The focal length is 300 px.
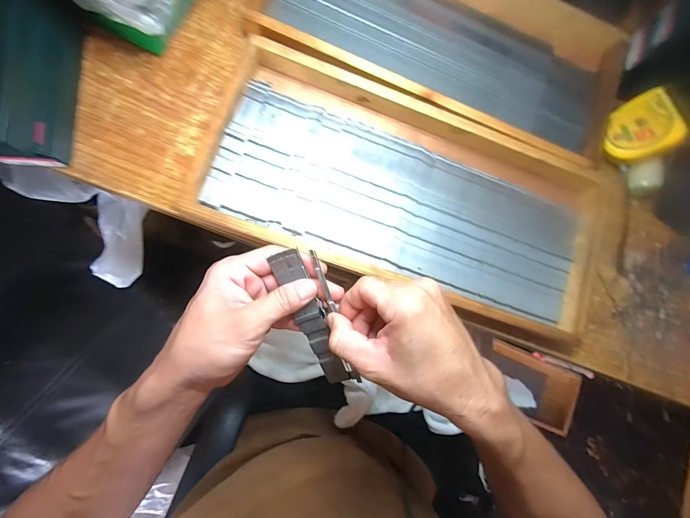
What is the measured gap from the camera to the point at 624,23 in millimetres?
387

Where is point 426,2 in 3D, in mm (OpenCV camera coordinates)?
(106, -335, 394)

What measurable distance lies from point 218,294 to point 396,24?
378 mm

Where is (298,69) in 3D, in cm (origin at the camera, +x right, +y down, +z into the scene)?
(-4.9, -20.0, 31.8)

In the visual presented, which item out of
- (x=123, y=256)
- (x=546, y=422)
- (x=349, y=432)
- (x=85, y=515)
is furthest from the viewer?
(x=546, y=422)

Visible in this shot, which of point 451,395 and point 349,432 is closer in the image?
point 451,395

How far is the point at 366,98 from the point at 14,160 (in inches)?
13.74

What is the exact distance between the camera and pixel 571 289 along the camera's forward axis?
0.339m

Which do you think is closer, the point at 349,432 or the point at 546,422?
the point at 349,432

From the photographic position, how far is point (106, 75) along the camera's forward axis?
12.40 inches

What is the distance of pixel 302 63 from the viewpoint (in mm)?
314

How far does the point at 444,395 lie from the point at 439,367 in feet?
0.064

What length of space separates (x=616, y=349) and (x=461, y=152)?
0.300 meters

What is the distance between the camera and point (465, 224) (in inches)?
13.49

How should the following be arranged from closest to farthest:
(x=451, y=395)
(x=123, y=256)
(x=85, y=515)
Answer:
(x=451, y=395), (x=85, y=515), (x=123, y=256)

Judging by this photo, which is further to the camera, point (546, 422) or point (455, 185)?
point (546, 422)

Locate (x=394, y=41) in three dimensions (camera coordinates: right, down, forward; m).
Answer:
(0.059, -0.258, 0.358)

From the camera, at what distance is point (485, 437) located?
208mm

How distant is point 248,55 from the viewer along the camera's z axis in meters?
0.305

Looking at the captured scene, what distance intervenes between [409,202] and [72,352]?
719mm

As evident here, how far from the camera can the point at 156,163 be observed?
31.1 centimetres

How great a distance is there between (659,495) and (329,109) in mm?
1862

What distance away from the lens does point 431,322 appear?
0.203 m
